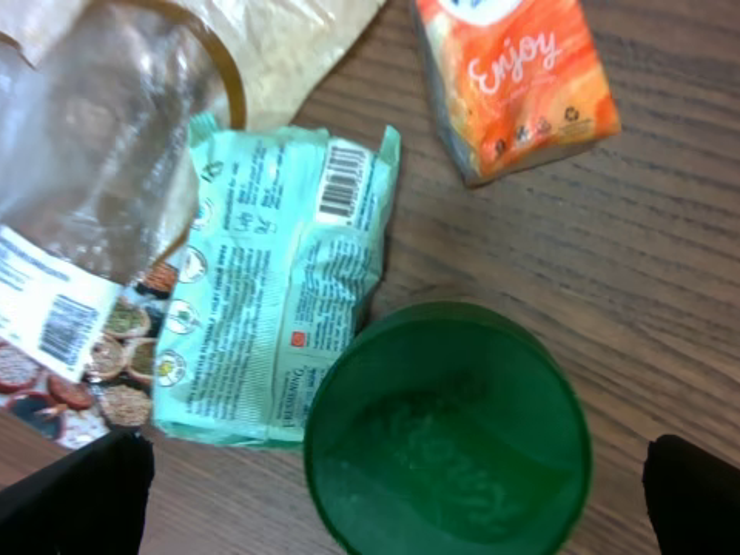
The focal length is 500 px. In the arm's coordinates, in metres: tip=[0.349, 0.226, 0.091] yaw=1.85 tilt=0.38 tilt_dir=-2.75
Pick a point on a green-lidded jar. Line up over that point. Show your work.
Green-lidded jar: pixel (450, 457)
Spot straight below the gripper: (410, 424)
Gap right in the picture ≈ 0.009 m
Gap up in the picture ≈ -0.008 m
Picture right, in the arm's axes = (cos(yaw), sin(yaw)) = (cos(1.85), sin(1.85)) = (-0.276, 0.961)
Picture up, in the arm's axes = (-sin(yaw), cos(yaw)) = (-0.961, -0.276)
Move = gap right · picture right + gap up · picture up = 0.009 · (-0.276, 0.961) + (-0.008) · (-0.961, -0.276) = (0.005, 0.011) m
Goal = tip + move = (0.349, 0.226) + (0.005, 0.011) = (0.354, 0.237) m
Length of the move = √(0.005² + 0.011²) = 0.012 m
Already lined up (within 0.02 m)? 0.012 < 0.02, so yes
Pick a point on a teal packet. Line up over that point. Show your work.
Teal packet: pixel (279, 275)
Spot straight below the gripper: (410, 424)
Gap right in the picture ≈ -0.051 m
Gap up in the picture ≈ 0.030 m
Picture right, in the arm's axes = (cos(yaw), sin(yaw)) = (cos(1.85), sin(1.85)) = (-0.276, 0.961)
Picture up, in the arm's axes = (-sin(yaw), cos(yaw)) = (-0.961, -0.276)
Move = gap right · picture right + gap up · picture up = -0.051 · (-0.276, 0.961) + 0.030 · (-0.961, -0.276) = (-0.015, -0.057) m
Goal = tip + move = (0.349, 0.226) + (-0.015, -0.057) = (0.334, 0.169) m
Length of the move = √((-0.015)² + (-0.057)²) = 0.059 m
Already lined up (within 0.02 m)? 0.059 ≥ 0.02, so no
